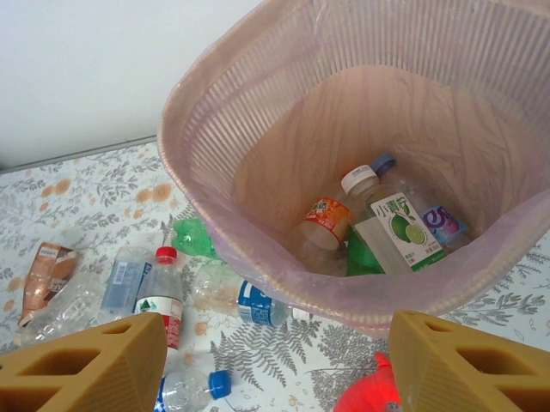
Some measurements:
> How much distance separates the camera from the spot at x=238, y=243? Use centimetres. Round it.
18 cm.
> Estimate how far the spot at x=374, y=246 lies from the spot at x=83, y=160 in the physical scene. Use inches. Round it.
26 in.
